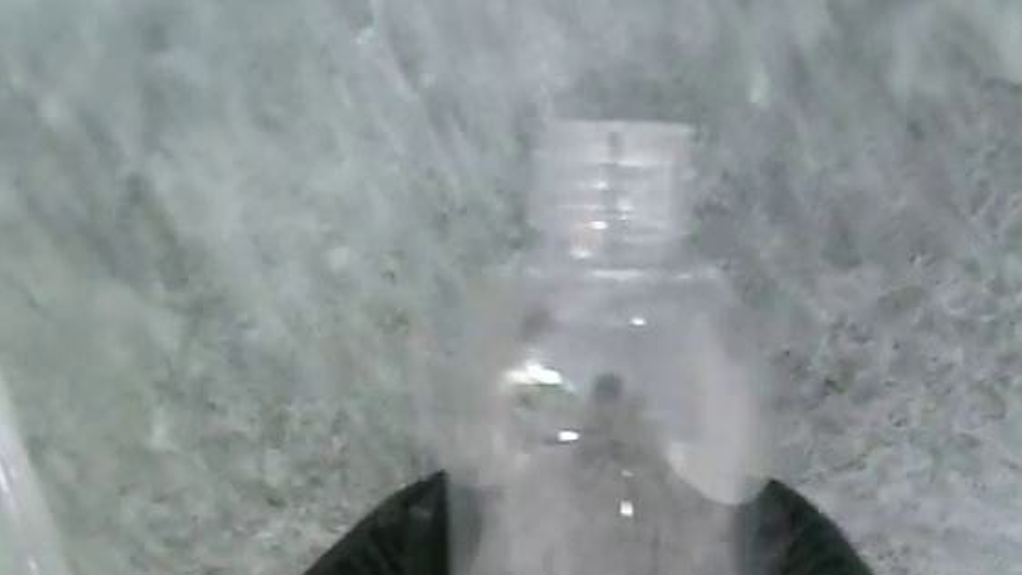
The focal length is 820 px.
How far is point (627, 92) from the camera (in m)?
0.110
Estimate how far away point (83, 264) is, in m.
0.113
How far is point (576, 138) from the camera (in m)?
0.112
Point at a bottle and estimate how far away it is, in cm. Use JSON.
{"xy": [603, 431], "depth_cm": 11.9}
